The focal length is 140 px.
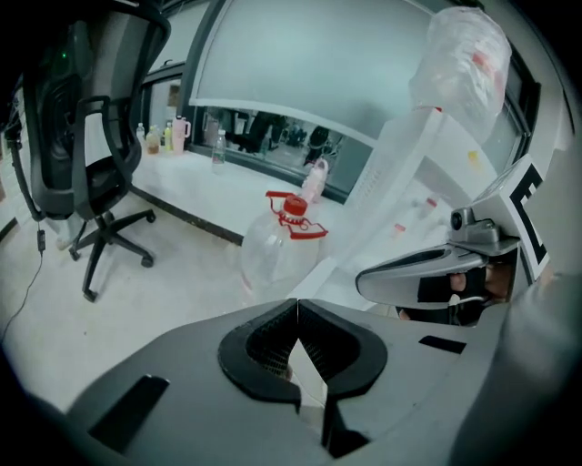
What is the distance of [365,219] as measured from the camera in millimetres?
306

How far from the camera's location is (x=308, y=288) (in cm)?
31.8

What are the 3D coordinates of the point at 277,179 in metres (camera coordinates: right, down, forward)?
(-0.104, -0.331, 0.820)

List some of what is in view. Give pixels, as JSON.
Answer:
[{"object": "glass wall", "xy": [299, 65]}]

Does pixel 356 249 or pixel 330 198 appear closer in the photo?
pixel 356 249

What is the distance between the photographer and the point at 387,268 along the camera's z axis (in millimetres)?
99

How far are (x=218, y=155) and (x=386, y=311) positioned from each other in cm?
114.0

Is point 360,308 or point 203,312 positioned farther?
point 360,308

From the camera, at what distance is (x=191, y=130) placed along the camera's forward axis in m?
0.775

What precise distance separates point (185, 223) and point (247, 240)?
0.746 metres

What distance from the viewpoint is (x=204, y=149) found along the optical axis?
822mm

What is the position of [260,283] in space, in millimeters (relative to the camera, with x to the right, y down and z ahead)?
(-93, 139, 356)

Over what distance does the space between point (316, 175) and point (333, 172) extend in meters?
0.343

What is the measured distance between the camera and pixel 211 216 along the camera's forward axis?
741 millimetres

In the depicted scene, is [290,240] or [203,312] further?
[203,312]

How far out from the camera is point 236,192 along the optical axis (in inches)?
24.84

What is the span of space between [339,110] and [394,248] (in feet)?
2.514

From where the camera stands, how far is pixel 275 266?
332mm
